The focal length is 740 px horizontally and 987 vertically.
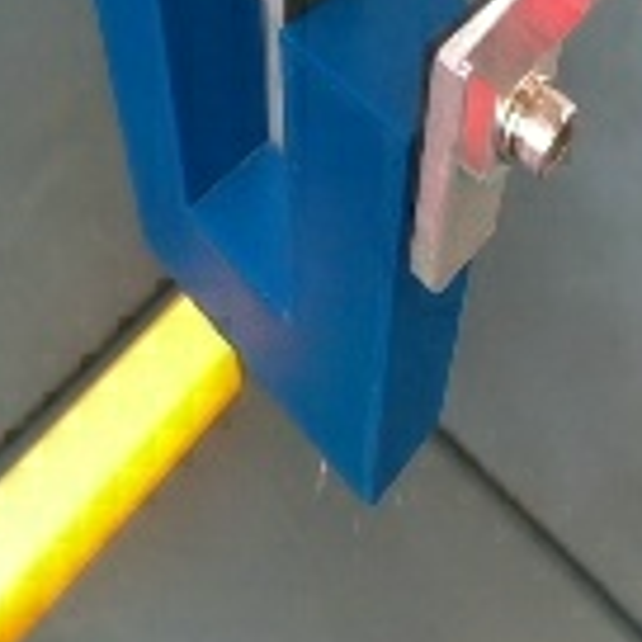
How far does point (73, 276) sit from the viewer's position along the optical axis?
0.43 m

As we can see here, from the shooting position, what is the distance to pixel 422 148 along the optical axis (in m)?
0.13

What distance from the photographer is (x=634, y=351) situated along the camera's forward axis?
362mm

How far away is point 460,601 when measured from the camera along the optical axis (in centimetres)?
37.7

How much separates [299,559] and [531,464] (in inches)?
5.01

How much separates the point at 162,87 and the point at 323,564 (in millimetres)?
249

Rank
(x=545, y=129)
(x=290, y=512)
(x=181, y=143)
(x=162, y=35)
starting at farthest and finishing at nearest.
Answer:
(x=290, y=512) → (x=181, y=143) → (x=162, y=35) → (x=545, y=129)

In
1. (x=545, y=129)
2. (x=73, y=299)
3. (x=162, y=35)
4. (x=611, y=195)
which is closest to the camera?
(x=545, y=129)

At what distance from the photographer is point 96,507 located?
1.223 feet

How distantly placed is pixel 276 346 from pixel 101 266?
271mm

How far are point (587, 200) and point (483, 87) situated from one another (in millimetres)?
280

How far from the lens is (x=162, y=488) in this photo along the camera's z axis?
40.8cm

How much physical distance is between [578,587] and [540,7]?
32.2 cm

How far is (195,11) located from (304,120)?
0.05 meters

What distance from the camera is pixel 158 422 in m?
0.39

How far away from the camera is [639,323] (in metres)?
0.36

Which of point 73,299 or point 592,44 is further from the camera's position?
point 73,299

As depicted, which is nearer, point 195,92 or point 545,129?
point 545,129

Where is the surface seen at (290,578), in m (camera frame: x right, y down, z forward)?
(-0.016, 0.100, 0.384)

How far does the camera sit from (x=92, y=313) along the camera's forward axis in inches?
17.36

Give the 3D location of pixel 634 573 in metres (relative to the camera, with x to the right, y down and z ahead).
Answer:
(0.155, 0.094, 0.362)

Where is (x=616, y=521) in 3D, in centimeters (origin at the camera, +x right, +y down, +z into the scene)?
(14.8, 7.5, 36.7)

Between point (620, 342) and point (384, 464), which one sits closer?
point (384, 464)
